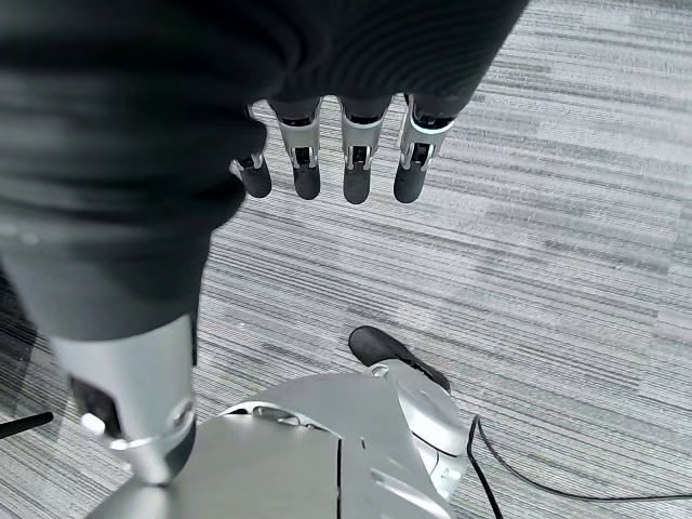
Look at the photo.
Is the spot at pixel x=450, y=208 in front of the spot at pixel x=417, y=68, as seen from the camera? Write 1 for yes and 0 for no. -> 0
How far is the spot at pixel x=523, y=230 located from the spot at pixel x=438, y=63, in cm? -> About 53.6 cm.
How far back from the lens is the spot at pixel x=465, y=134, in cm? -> Approximately 56.9 cm.
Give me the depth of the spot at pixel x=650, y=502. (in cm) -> Looks like 47.2 cm.
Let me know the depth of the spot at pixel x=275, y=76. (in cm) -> Roughly 6.7 cm from the viewpoint.
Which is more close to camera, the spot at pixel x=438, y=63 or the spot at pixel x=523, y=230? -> It's the spot at pixel x=438, y=63.
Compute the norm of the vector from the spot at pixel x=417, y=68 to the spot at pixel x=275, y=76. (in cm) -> I'd say 3.8 cm.
